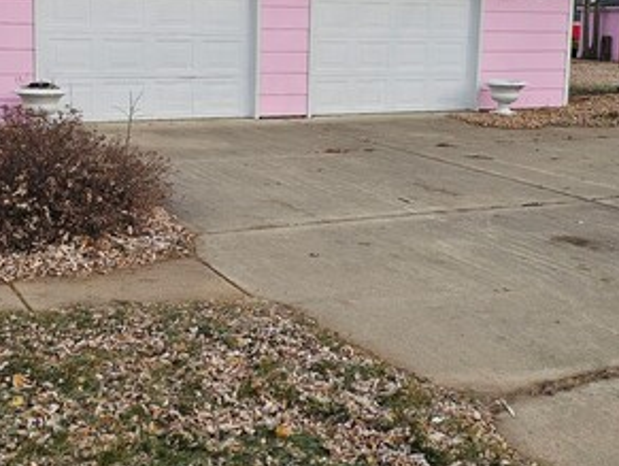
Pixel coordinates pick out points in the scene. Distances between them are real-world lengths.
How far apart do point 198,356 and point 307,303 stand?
1047 millimetres

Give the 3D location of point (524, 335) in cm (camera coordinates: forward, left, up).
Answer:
(420, -97, -45)

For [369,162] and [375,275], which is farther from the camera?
[369,162]

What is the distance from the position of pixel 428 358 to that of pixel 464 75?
31.5 ft

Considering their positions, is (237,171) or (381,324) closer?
(381,324)

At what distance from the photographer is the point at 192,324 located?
4006mm

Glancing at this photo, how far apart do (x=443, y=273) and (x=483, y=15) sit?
847cm

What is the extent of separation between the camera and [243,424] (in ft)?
10.0

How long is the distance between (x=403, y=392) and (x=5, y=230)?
264 centimetres

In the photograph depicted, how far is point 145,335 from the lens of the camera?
3815 millimetres

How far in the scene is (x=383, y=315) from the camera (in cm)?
439

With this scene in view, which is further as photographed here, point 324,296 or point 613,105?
point 613,105

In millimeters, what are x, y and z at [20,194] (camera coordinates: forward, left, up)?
(5026, 1638, 217)

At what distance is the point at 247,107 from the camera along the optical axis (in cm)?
1150

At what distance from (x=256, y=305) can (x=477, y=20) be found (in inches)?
369

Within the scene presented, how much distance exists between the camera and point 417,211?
6.67 meters

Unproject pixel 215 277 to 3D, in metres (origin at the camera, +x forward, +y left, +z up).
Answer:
(4.87, 0.51, -0.23)

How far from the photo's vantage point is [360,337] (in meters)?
4.09

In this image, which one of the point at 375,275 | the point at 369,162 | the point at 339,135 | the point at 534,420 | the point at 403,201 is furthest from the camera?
the point at 339,135

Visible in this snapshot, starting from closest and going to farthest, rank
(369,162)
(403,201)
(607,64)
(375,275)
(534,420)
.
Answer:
1. (534,420)
2. (375,275)
3. (403,201)
4. (369,162)
5. (607,64)

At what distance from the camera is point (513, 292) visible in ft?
15.8

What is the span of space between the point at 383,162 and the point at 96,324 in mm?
5180

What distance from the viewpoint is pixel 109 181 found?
5.39m
